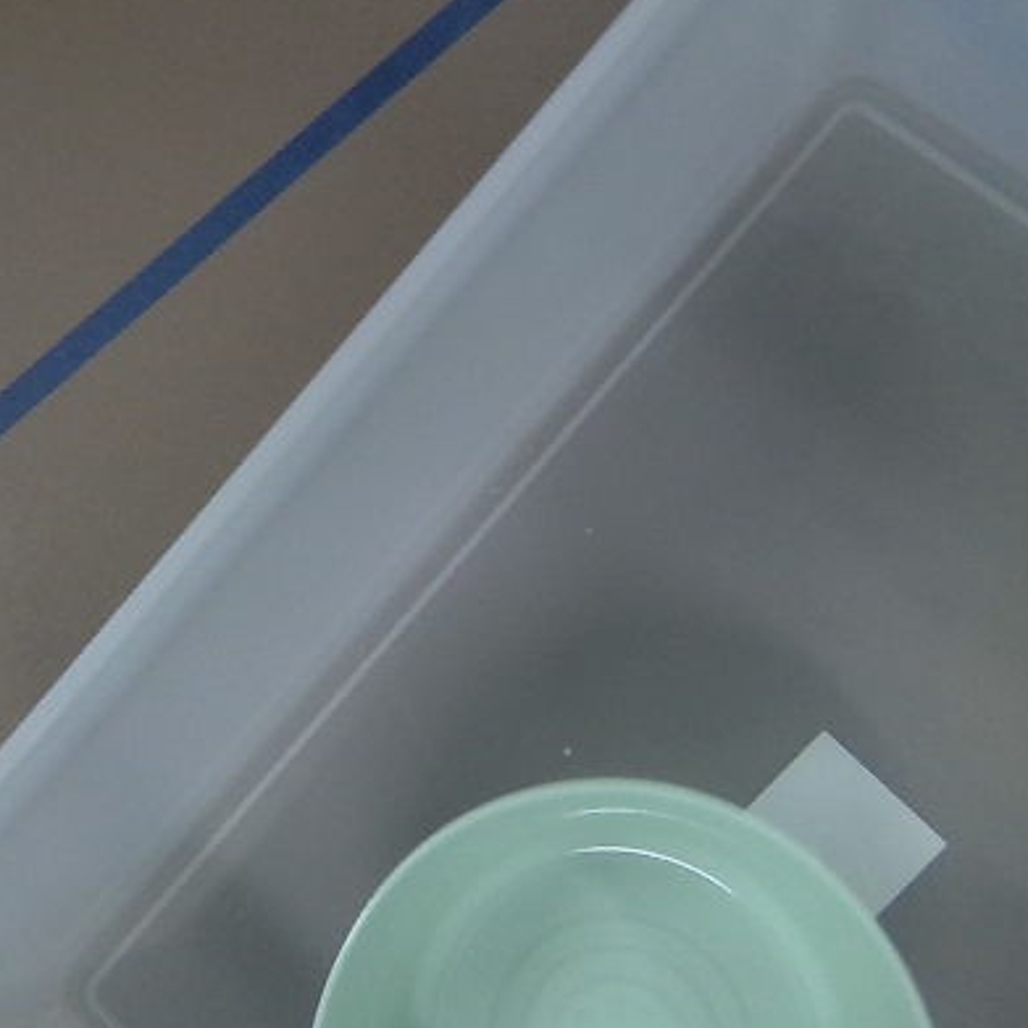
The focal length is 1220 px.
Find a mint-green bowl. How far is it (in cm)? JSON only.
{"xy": [629, 976], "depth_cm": 26.1}
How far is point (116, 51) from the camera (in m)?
0.338
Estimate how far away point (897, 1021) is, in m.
0.215
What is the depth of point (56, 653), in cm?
31.6
